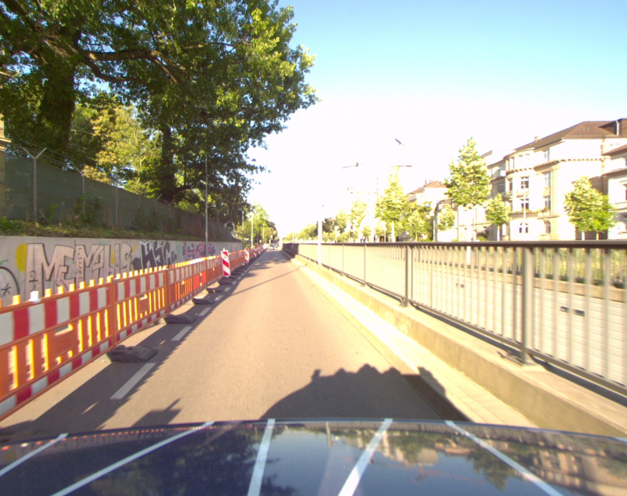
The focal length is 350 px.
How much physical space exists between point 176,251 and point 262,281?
17.1 ft

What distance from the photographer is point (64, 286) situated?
7.39 m

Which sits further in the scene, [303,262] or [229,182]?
[229,182]

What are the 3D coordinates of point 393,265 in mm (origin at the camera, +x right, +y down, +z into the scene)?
(1270, 298, 5961)

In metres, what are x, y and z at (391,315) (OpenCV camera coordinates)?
(1.18, 1.07, 5.69)

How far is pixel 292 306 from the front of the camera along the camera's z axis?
29.6ft

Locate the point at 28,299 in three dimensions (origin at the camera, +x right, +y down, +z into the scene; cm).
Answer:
(-569, 101, 622)

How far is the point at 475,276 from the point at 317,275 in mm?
11416

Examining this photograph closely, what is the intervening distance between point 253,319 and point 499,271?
5287 mm

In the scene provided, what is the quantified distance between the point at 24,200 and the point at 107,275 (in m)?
2.88

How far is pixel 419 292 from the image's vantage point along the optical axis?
506 cm

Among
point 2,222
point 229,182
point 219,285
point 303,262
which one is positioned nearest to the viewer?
point 2,222

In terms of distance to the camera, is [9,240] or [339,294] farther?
[339,294]

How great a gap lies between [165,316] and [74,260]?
10.9 ft

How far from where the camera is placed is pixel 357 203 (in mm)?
35776

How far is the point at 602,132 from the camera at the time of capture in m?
56.7

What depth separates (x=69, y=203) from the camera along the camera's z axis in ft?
33.8

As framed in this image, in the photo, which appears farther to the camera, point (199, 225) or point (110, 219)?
point (199, 225)

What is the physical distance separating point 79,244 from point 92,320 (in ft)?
17.8

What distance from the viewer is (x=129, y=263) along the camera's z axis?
1101 cm

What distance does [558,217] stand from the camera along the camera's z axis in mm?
55942

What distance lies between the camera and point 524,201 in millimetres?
61368

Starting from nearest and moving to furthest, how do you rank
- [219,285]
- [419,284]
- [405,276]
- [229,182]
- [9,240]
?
[419,284] → [405,276] → [9,240] → [219,285] → [229,182]
